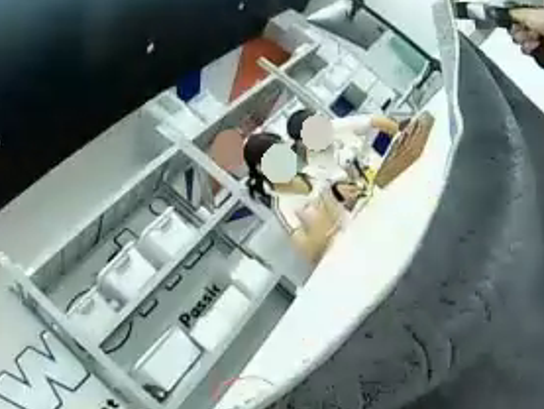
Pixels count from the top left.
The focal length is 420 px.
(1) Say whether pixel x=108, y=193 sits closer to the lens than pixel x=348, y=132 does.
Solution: No
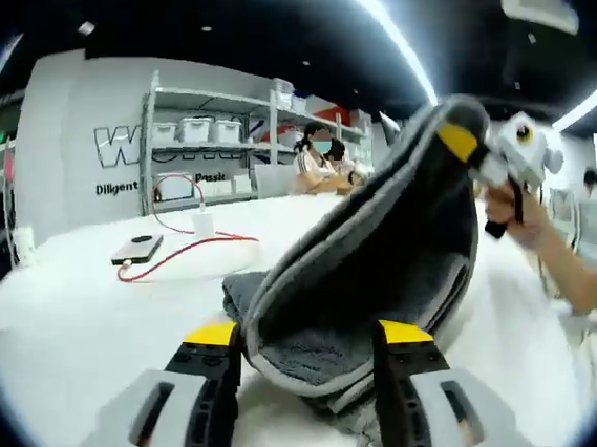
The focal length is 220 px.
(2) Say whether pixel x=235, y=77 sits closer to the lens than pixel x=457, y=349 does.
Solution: No
